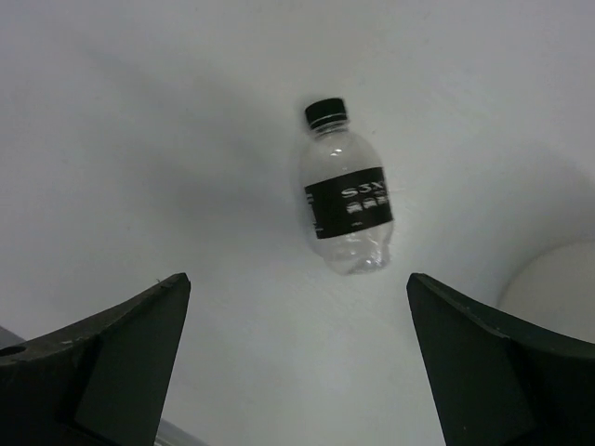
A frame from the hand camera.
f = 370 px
Range to the bottle located at (347, 200)? (Unit: centimeters)
Answer:
25.2 centimetres
Range to the spot at pixel (304, 320)? (Unit: centimeters)
Answer:
32.8 centimetres
Range to the spot at pixel (230, 241)? (Unit: centimeters)
Answer:
31.4 centimetres
Range to the spot at pixel (368, 371)? (Unit: centimeters)
Answer:
33.9 centimetres
Range to the spot at pixel (364, 320)? (Unit: centimeters)
Answer:
33.0 centimetres
